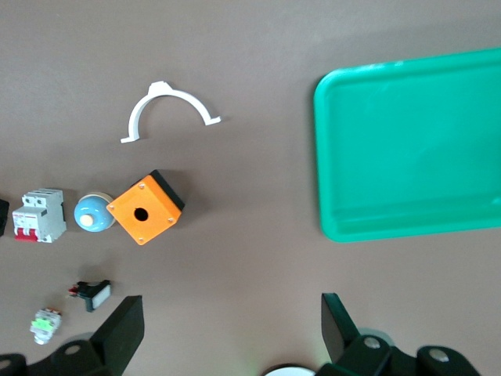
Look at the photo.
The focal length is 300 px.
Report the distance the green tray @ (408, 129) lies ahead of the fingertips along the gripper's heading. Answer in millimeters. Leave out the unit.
302
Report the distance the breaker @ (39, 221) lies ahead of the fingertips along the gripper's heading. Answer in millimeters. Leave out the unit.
284
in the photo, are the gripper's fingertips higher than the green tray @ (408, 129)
no
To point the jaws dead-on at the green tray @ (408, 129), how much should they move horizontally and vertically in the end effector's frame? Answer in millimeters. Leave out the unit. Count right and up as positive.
[248, 115]
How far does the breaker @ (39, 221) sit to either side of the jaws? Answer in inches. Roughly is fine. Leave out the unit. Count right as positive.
-12
